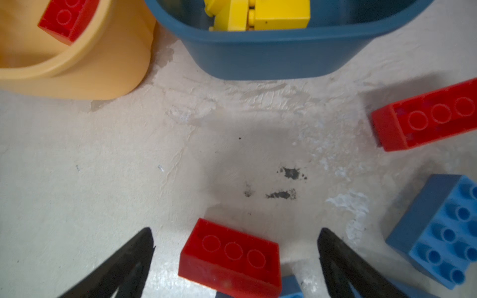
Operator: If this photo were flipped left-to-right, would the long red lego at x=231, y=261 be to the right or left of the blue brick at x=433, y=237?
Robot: Right
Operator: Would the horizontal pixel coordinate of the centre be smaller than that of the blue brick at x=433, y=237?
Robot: Yes
